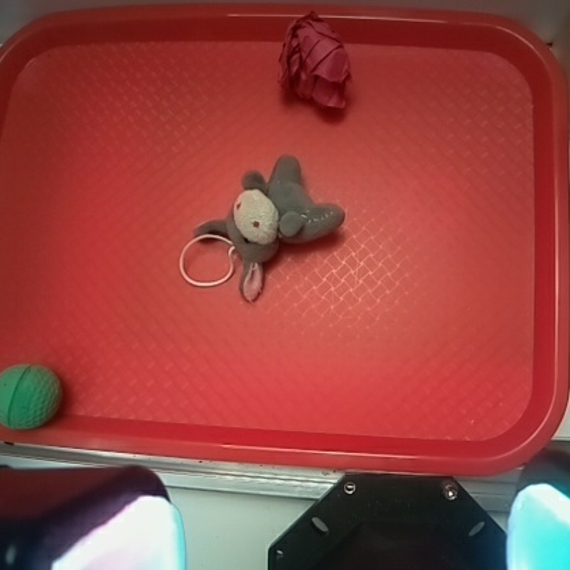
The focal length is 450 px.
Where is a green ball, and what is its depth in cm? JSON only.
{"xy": [25, 395], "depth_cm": 26.6}
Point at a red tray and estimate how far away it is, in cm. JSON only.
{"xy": [460, 423], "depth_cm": 29.1}
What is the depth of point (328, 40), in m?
0.285
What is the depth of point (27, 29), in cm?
31.4
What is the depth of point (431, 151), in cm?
30.6
